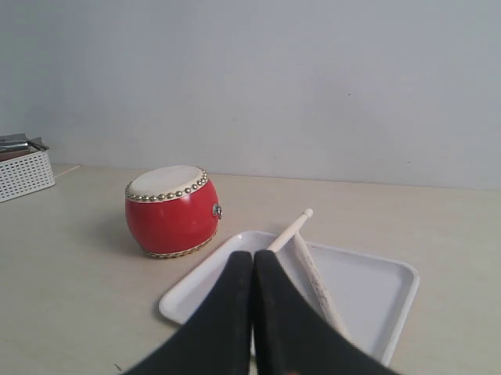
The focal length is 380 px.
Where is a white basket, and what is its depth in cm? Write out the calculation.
Pixel: (24, 173)
Edges: (18, 157), (28, 193)
Size in the image = √((28 - 18)² + (193 - 157)²) = 37 px
Real size ≈ 8.7 cm
Distance = focal length × real size / size in the image = 380 × 8.7 / 37 = 89.4 cm
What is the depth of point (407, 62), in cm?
57.4
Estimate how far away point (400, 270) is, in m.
0.46
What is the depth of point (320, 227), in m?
0.58
